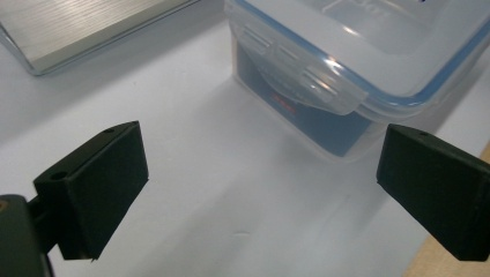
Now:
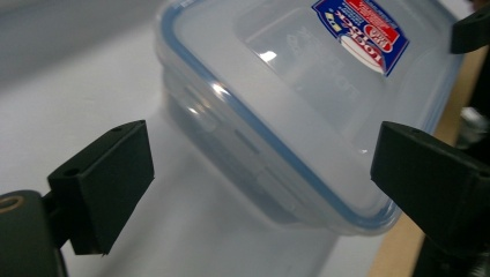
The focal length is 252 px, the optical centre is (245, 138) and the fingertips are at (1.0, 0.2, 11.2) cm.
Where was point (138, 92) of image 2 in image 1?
[216, 66]
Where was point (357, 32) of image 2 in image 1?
out of view
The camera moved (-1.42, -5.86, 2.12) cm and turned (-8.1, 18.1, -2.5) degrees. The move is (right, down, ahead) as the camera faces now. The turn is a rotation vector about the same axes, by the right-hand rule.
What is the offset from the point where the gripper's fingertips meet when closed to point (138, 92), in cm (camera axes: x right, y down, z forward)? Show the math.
In image 1: (216, 66)
Lens distortion: small
With the camera's turn undone = (216, 66) rotated by (8.1, -18.1, 2.5) degrees = (130, 13)
Shift in y = 13 - 92 = -79 px
Pixels from centre = 13 - 138 = -125 px
Depth = (focal length * move down - pixels from centre * move ahead) / shift = (252 * (-5.86) - (-125) * 2.12) / (-79) = (-1476.72 - (-265)) / (-79) = -1211.72 / (-79) = 15.3 cm
Right of the camera = (x - centre x) * depth / focal length = (138 - 245) * 15.3 / 252 = -6.5 cm
Down from the camera = (y - centre y) * depth / focal length = (92 - 138) * 15.3 / 252 = -2.8 cm
From the fingertips = (right, down, depth) - fingertips = (-6.5, -2.8, 15.3) - (1.0, 0.2, 11.2) = (-7.5, -3.0, 4.1) cm
Would closing now pinch that exact spot? no
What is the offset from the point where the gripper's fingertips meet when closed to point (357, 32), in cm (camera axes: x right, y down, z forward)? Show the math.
In image 1: out of view, so can't triangulate
Estimated depth ≈ 14.2 cm
Right of the camera = (x - centre x) * depth / focal length = (357 - 245) * 14.2 / 252 = 6.3 cm
Down from the camera = (y - centre y) * depth / focal length = (32 - 138) * 14.2 / 252 = -6.0 cm
From the fingertips = (right, down, depth) - fingertips = (6.3, -6.0, 14.2) - (1.0, 0.2, 11.2) = (5.3, -6.2, 3.0) cm
Would closing now pinch that exact spot? no
